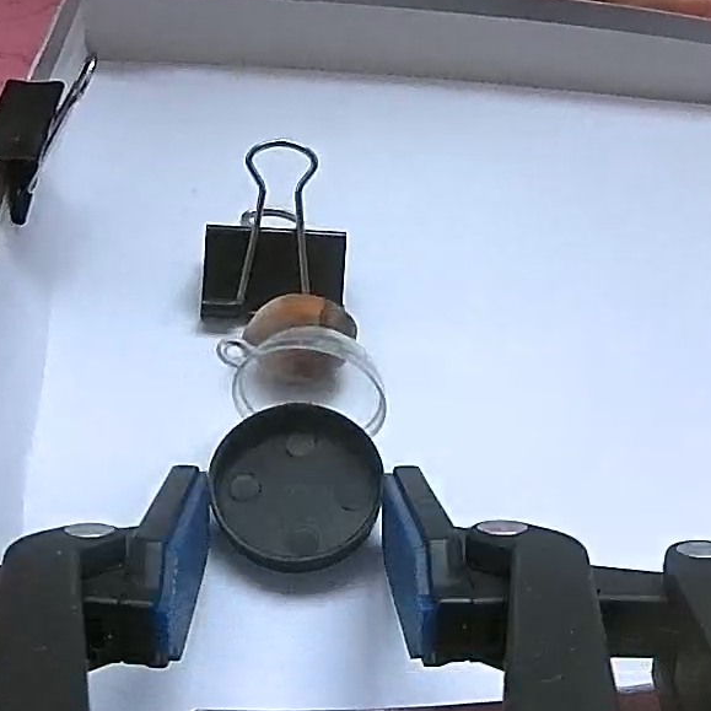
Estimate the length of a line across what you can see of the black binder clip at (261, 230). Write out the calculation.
True size ≈ 2.7 cm
Opposite edges: (205, 230), (321, 230)
Apparent size = 321 − 205 = 116 px
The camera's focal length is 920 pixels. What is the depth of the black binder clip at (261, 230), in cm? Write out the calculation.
Depth = focal length × true size ÷ apparent size = 920 × 2.7 ÷ 116 = 21.4 cm
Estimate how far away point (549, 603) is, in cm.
8.6
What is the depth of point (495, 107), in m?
0.295
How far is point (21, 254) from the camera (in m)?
0.209
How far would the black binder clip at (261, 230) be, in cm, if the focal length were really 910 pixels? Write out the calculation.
Depth = focal length × true size ÷ apparent size = 910 × 2.7 ÷ 116 = 21.2 cm
